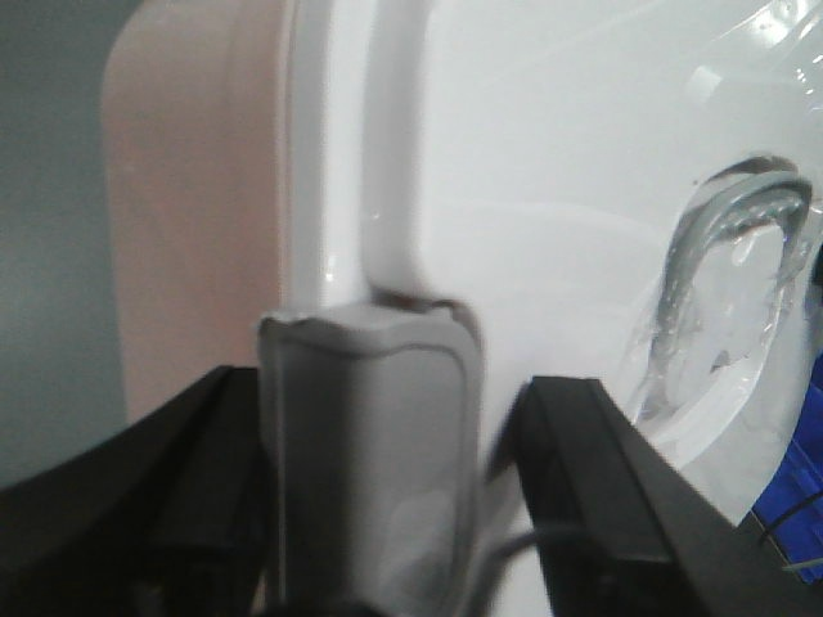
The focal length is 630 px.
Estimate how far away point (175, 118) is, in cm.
10.8
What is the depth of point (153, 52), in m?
0.112
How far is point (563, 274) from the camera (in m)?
0.125
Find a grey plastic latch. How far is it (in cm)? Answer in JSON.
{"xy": [373, 386], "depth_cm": 8.4}
